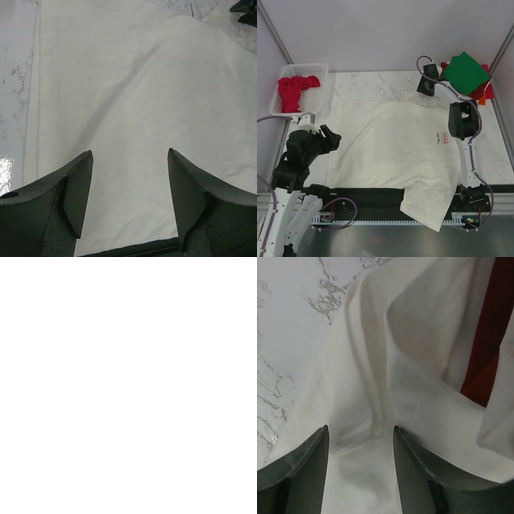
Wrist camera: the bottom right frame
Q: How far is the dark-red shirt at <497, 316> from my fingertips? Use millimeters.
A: 97 millimeters
